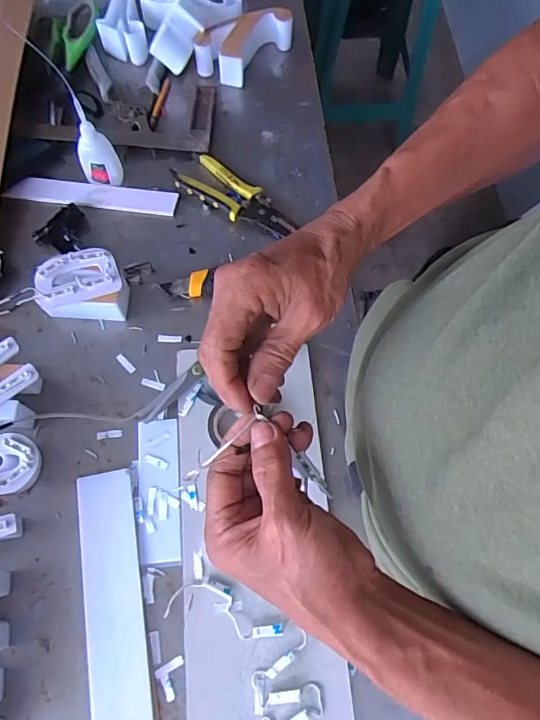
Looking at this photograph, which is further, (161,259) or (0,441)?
(161,259)

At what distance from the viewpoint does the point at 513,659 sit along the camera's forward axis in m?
0.258

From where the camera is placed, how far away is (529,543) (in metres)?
0.228

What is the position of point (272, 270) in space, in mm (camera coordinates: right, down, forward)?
(2, -52, 275)

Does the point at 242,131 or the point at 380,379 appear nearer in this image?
the point at 380,379

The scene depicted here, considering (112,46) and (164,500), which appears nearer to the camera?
(164,500)

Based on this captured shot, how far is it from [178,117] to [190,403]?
0.388 metres

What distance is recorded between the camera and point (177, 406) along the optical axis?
48.3 centimetres

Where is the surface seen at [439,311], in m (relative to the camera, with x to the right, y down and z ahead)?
(0.105, -0.030, 0.291)

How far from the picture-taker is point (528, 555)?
0.753 ft

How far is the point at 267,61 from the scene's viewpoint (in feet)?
2.233

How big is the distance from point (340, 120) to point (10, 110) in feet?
3.495

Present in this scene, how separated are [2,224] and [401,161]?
1.521 ft

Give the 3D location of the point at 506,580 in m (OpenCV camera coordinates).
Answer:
(0.120, 0.111, 0.239)

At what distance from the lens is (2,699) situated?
0.393 meters

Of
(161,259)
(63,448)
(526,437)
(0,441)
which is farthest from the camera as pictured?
(161,259)

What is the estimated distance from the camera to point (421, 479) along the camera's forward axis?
26.7cm

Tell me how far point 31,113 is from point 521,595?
0.693 meters

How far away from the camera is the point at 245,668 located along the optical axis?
0.405 m

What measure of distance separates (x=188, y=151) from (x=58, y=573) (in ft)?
1.600

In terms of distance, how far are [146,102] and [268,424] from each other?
0.515 meters

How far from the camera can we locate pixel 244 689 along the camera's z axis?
39.9 cm

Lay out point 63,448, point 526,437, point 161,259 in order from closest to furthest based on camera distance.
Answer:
point 526,437 < point 63,448 < point 161,259
